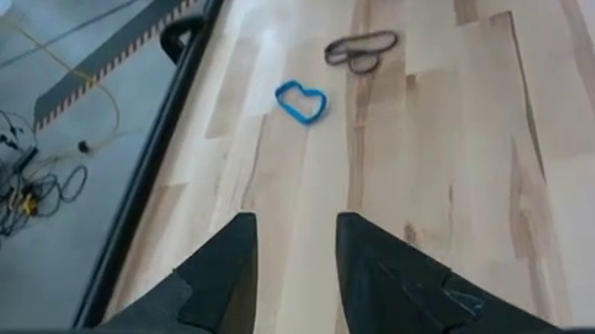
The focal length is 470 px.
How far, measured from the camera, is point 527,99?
0.341 m

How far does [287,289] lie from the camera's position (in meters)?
0.345

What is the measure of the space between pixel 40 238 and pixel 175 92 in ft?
6.610

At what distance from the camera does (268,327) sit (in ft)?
1.095

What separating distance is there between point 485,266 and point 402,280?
0.238 meters

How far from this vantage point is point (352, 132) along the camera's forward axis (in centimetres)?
40.2

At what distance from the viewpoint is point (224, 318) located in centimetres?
6.3

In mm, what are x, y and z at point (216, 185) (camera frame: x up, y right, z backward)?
(-17, -79, -450)

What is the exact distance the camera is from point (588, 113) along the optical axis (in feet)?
1.029

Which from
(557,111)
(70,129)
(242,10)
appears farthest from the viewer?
(70,129)

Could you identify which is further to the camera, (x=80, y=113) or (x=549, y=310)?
(x=80, y=113)

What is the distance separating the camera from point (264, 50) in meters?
0.548

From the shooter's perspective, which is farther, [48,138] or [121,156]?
[48,138]

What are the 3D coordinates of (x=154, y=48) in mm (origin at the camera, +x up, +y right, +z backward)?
(728, -878, -2801)

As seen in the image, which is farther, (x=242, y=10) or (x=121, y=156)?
(x=121, y=156)

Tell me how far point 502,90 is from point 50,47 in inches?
171.54

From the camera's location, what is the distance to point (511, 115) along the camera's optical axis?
34.0 centimetres

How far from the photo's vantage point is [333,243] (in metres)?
0.349

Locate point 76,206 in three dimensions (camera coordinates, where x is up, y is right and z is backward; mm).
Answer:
(-196, -1075, -2203)

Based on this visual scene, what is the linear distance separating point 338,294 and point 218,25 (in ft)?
1.466

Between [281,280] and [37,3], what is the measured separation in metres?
5.779

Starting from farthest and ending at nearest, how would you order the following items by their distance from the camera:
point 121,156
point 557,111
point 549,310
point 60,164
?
1. point 60,164
2. point 121,156
3. point 557,111
4. point 549,310

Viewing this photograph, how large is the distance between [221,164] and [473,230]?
0.247m
